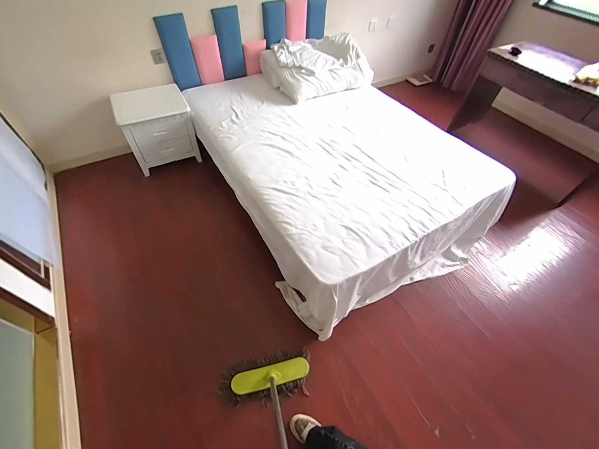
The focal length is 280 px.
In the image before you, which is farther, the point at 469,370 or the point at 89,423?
the point at 469,370

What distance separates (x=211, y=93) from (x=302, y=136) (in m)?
0.763

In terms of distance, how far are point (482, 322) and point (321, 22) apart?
7.400ft

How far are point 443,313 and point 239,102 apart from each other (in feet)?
6.162

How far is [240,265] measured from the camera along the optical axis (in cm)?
164.9

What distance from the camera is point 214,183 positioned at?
221.2 cm

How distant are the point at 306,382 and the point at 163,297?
0.873m

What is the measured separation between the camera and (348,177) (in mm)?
1589

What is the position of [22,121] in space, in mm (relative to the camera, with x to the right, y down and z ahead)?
(-1776, -658, 1782)

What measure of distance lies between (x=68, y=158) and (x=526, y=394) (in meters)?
3.145

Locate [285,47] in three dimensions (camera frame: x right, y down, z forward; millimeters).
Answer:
(-99, -1253, 1972)

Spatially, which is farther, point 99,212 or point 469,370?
point 99,212

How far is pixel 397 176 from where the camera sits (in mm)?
1568

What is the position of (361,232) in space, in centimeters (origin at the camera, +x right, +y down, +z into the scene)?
(29.9, 3.7, 133.1)

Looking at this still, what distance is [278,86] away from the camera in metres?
1.981

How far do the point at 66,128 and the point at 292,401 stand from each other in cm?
225.3

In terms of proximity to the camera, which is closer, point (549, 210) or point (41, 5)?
point (41, 5)

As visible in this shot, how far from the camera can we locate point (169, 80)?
1965 mm

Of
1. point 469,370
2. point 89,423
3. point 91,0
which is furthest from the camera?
point 91,0

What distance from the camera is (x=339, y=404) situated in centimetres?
127.6

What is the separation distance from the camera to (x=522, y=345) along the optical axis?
58.99 inches

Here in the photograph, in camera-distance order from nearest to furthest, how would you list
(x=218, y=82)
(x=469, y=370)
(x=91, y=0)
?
(x=469, y=370) < (x=91, y=0) < (x=218, y=82)

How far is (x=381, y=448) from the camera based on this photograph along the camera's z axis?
3.909 ft
